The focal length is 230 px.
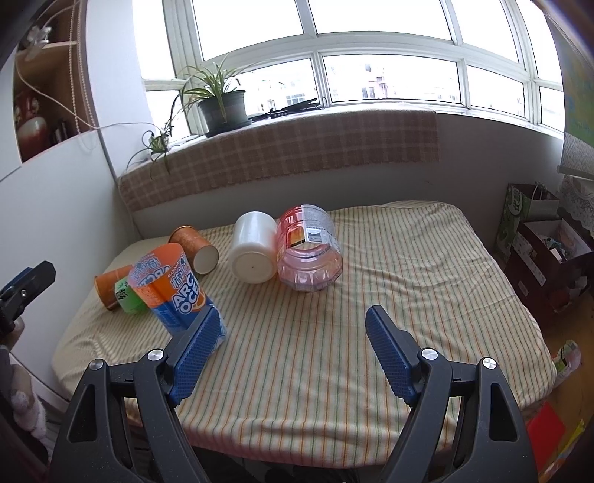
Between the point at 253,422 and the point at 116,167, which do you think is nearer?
the point at 253,422

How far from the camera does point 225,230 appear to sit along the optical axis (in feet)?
1.56

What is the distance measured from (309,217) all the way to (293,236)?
38 mm

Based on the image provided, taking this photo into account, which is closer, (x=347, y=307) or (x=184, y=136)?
(x=347, y=307)

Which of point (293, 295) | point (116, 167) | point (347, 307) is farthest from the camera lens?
point (116, 167)

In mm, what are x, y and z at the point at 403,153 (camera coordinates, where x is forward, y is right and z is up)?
(460, 260, 221)

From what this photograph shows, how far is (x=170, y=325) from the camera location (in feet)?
0.64

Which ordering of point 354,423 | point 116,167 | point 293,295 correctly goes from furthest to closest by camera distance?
point 116,167 → point 293,295 → point 354,423

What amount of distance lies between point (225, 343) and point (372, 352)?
0.17 metres

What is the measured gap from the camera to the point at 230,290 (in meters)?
0.32

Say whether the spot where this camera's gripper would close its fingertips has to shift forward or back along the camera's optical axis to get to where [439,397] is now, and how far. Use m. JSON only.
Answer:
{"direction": "back", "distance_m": 0.083}

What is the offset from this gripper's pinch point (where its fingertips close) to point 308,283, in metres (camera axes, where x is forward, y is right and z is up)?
(0.157, 0.018, -0.008)

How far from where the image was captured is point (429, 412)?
0.136ft

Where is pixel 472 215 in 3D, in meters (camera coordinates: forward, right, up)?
(0.523, 0.534, 0.096)

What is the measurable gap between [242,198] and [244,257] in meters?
0.32

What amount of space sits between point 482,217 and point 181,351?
30.77 inches

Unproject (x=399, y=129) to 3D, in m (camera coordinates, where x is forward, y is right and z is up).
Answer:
(0.431, 0.242, 0.268)

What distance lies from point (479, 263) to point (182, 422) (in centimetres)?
42.6

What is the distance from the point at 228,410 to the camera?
7.01 inches

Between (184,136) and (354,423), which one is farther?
(184,136)

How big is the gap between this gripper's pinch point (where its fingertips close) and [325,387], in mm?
115

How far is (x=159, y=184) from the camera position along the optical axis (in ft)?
1.85

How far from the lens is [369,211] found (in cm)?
42.1

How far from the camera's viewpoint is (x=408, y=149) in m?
0.45

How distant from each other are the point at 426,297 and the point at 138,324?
0.42 meters

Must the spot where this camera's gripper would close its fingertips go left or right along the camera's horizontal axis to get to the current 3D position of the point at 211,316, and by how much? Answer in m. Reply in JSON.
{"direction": "left", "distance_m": 0.040}

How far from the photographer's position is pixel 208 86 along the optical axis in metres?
0.49
